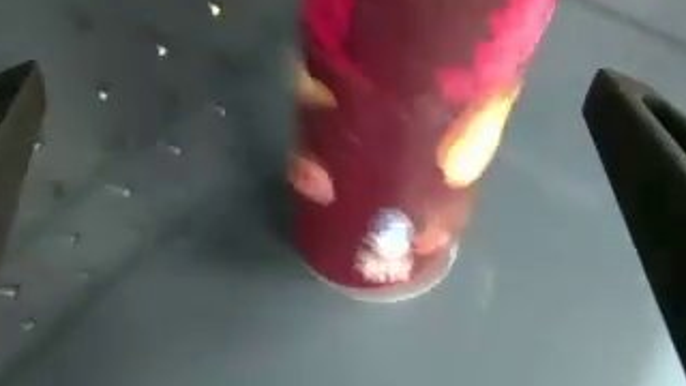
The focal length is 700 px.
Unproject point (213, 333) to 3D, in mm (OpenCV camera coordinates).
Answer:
(-44, 46, 235)

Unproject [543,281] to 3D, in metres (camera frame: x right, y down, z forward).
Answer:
(0.070, 0.031, 0.266)

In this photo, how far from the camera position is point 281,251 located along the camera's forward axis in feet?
0.841

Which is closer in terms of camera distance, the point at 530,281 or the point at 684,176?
the point at 684,176

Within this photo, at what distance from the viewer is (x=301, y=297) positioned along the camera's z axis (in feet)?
0.814

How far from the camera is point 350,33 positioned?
0.171 m

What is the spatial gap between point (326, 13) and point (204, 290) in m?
0.112

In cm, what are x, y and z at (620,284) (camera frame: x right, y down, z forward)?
(9.9, 3.2, 27.1)

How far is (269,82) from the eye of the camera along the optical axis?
11.26 inches

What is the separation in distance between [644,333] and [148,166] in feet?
0.604

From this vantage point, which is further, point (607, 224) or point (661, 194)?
point (607, 224)

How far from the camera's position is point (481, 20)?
161mm

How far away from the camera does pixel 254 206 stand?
0.263 m

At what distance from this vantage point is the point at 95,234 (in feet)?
0.797

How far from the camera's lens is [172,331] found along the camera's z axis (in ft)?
0.762

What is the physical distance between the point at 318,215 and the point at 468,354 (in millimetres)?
69

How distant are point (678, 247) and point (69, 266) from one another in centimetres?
19.3

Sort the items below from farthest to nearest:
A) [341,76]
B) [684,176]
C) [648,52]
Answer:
[648,52]
[341,76]
[684,176]

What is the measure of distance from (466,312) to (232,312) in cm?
8.1

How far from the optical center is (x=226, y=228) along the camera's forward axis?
0.839 feet

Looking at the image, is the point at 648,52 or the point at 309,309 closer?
the point at 309,309

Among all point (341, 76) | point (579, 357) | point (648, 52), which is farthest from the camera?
point (648, 52)

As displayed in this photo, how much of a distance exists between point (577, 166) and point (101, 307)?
194 millimetres
